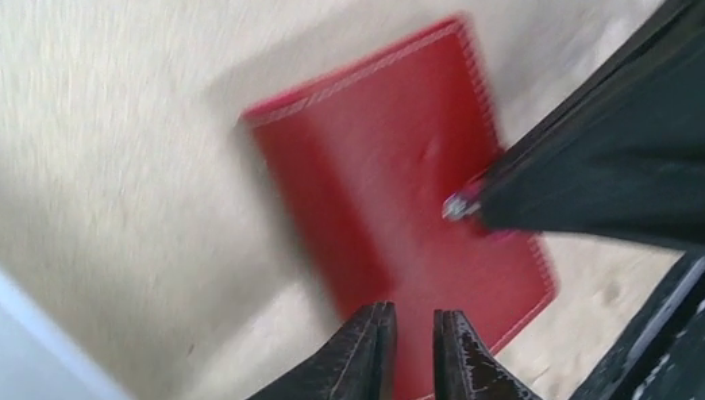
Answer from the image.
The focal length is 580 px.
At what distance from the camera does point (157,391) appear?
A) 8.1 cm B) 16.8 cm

B)

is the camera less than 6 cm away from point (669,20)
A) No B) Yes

A)

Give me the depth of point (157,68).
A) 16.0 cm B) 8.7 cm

A)

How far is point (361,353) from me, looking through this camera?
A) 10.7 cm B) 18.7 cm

A)

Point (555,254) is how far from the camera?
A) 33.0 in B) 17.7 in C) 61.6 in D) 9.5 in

D)

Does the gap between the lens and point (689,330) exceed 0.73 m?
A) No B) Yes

A)

